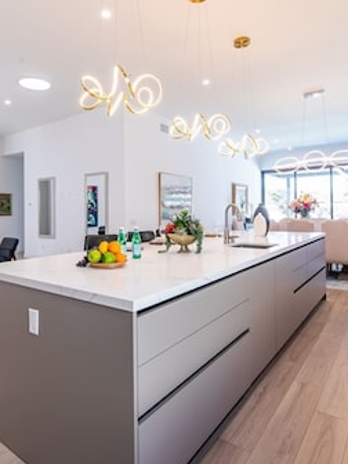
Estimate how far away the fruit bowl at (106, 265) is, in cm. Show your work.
Opposite edges: (87, 266), (125, 265)
True size ≈ 22.9 cm
Size in pixels = √((125 - 87)² + (266 - 265)²) = 38 px
Focal length ≈ 330 px
Distance from the camera = focal length · true size / size in pixels = 330 · 22.9 / 38 = 198.9 cm
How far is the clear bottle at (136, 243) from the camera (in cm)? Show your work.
Opposite edges: (135, 227), (136, 259)
True size ≈ 24.4 cm
Size in pixels = √((136 - 135)² + (259 - 227)²) = 32 px
Distance from the camera = focal length · true size / size in pixels = 330 · 24.4 / 32 = 251.6 cm
